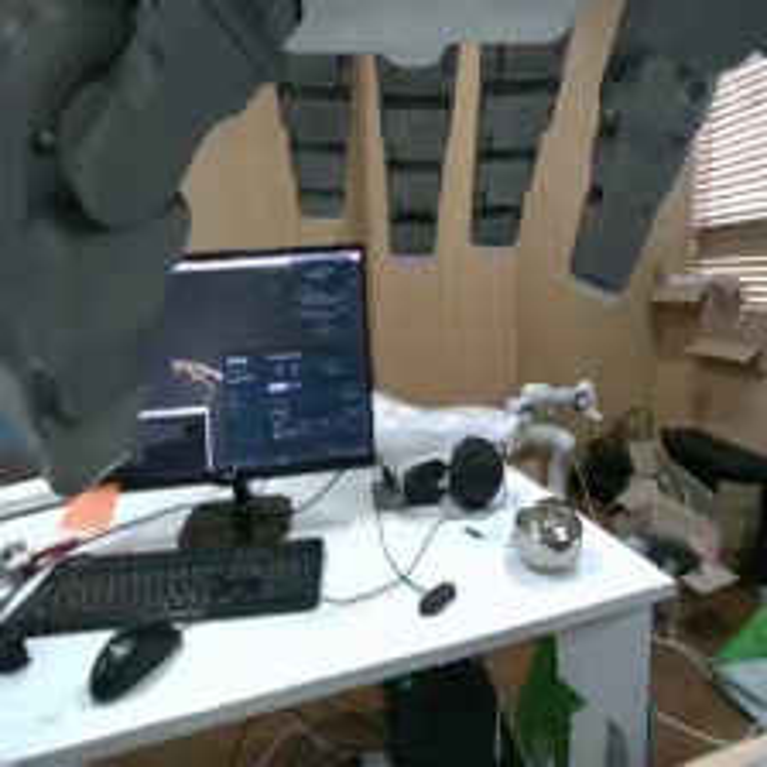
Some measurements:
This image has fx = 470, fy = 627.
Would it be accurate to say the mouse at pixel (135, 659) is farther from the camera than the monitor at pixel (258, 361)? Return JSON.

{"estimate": "no"}

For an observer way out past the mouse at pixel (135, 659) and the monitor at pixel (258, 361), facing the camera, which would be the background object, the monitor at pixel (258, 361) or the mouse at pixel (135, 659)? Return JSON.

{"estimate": "the mouse"}

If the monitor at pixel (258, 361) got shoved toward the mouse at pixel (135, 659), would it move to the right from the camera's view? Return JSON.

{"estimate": "no"}

